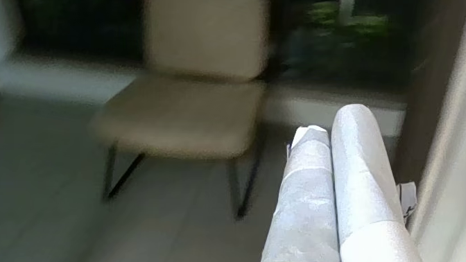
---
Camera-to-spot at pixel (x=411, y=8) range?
1.90 m
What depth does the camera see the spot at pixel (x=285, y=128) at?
2.21 m
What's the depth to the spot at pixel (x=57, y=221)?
1.78 m
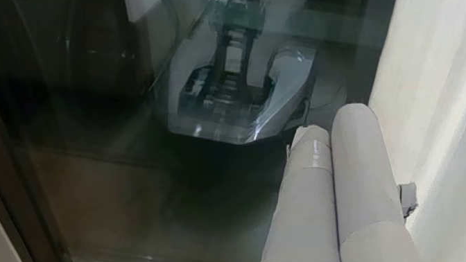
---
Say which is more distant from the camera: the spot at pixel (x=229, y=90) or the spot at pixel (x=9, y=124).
the spot at pixel (x=9, y=124)
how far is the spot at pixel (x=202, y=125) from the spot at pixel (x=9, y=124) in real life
0.37 m
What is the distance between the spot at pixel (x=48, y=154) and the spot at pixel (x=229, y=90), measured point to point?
0.42 m
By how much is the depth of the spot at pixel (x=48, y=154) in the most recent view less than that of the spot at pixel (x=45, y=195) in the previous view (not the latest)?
0.98 m
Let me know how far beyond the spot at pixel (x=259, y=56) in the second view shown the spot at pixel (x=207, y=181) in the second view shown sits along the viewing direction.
0.20 m
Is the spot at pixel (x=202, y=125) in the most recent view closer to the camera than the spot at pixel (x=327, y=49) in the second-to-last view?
yes
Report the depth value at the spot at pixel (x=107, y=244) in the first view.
1.68 m
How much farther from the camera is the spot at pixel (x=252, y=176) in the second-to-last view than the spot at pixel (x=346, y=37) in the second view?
1.33 m
